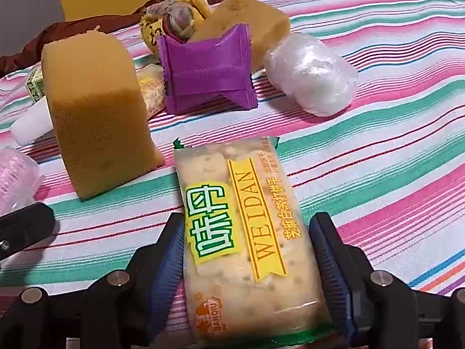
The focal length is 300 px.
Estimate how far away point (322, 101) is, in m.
0.17
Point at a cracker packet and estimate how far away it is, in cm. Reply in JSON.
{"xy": [250, 269], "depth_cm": 9.7}
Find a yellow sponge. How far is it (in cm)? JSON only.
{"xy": [94, 98], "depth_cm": 10.9}
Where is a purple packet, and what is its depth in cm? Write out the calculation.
Position in the image: (204, 71)
Endpoints: (164, 77), (250, 65)
Size in pixels = √((250 − 164)² + (77 − 65)²) = 87 px
Physical size ≈ 5.9 cm
Distance = focal length × physical size ÷ size in pixels = 300 × 5.9 ÷ 87 = 20.3 cm
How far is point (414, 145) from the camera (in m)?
0.15
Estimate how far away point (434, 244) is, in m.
0.11
